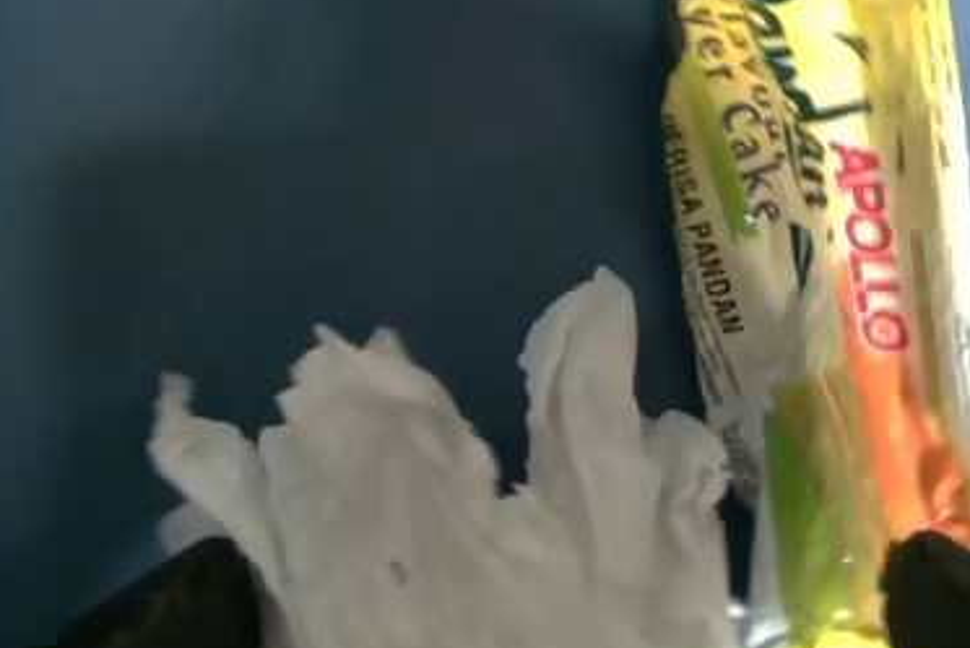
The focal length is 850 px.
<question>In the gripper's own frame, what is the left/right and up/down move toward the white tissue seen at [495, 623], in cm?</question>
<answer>0.7 centimetres to the left, then 0.3 centimetres down</answer>
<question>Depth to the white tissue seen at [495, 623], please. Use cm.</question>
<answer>9.4 centimetres</answer>
